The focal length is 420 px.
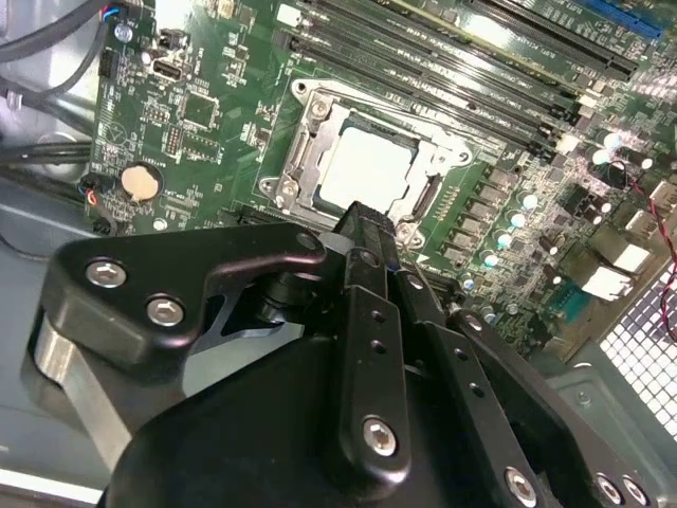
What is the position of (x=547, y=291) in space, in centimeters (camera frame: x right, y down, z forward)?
(13.8, 2.7, 27.3)

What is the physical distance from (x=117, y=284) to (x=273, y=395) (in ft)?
0.108

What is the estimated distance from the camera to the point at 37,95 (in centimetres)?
22.9

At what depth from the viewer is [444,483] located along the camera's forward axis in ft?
0.228

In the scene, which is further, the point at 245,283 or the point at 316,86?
the point at 316,86

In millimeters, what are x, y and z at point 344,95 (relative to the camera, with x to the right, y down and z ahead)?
(4, -78, 210)

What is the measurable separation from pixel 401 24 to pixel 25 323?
21.6cm

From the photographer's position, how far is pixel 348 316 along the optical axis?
0.298ft

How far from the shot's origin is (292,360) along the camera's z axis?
0.081 m

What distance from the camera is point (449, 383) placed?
0.085m

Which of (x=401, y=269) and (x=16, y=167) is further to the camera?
(x=16, y=167)

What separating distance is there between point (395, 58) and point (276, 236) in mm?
138

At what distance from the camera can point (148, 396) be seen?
6.9 centimetres

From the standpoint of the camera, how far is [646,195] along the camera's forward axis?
225mm

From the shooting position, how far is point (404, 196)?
23.4cm

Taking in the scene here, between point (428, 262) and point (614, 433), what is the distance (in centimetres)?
12.9

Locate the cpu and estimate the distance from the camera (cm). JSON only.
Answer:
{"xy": [364, 170], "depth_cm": 22.6}

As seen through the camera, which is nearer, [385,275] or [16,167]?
[385,275]
